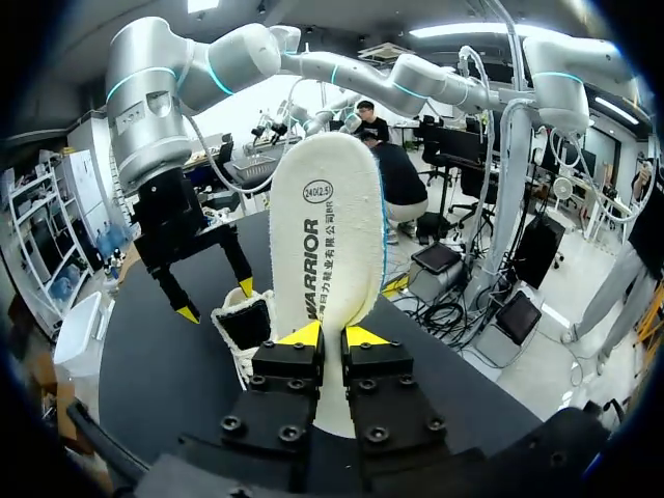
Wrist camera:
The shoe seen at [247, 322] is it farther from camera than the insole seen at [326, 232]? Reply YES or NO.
YES
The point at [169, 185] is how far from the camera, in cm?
around 17.7cm
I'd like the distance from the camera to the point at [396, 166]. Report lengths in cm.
around 162.2cm
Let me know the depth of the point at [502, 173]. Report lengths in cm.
around 62.9cm
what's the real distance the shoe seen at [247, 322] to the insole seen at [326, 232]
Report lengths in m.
around 0.195m
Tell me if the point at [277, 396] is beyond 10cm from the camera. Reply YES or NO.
NO
